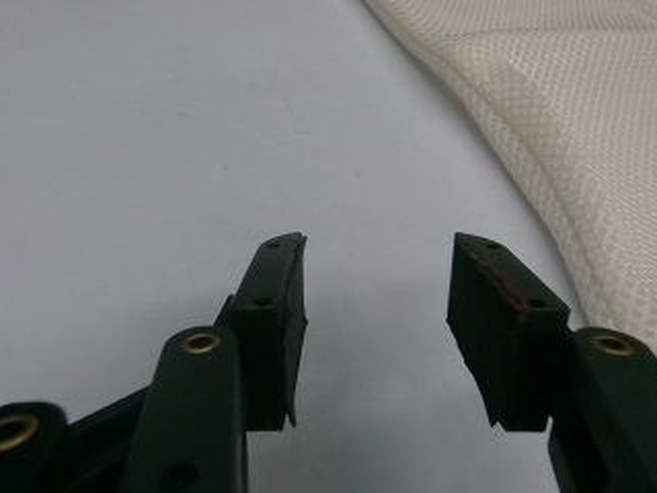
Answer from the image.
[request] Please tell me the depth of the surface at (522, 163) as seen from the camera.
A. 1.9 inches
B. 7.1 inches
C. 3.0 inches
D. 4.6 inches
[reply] B.
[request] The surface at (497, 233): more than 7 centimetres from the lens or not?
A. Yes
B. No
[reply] A.
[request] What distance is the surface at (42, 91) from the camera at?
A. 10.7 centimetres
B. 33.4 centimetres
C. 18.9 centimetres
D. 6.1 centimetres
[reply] C.
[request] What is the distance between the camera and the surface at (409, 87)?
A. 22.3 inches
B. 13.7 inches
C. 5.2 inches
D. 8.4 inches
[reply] D.
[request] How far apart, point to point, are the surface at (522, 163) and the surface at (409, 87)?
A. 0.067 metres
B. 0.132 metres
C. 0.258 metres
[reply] A.
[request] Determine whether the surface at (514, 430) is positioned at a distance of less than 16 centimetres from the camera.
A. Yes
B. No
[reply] A.
